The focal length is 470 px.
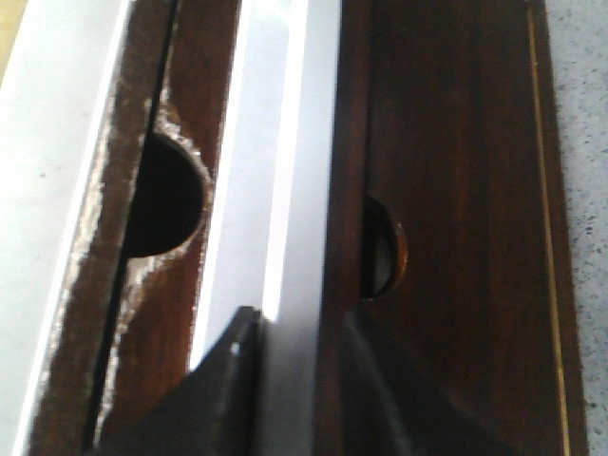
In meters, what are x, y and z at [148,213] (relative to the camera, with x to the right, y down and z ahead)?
(-0.048, 0.001, 0.144)

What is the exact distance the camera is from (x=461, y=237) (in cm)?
19.5

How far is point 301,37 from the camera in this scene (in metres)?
0.135

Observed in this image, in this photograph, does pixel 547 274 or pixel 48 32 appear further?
pixel 547 274

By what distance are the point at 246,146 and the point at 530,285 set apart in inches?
5.56

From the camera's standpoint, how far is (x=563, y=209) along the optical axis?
0.231 metres

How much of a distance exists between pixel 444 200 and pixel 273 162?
3.15 inches

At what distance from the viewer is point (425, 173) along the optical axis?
0.638ft

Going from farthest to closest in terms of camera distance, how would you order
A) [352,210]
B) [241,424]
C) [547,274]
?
[547,274] → [352,210] → [241,424]

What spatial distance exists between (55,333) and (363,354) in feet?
0.282

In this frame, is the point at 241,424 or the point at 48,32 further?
the point at 48,32

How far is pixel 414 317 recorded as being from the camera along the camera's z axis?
176 millimetres

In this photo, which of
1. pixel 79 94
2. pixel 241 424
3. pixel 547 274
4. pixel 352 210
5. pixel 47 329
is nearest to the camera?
pixel 241 424

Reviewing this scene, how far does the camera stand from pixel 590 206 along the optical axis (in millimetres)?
223

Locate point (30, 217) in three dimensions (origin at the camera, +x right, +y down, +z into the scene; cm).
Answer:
(-7.7, 0.2, 13.3)

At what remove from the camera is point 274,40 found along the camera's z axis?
0.169 meters

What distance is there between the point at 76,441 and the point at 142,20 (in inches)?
5.00

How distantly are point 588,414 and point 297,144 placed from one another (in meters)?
0.180

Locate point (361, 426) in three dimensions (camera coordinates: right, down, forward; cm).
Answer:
(0.8, 3.1, 6.8)

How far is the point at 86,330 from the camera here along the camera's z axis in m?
0.128

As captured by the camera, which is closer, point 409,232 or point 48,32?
point 48,32

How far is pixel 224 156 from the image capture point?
152mm

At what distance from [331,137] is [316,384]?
0.063 meters
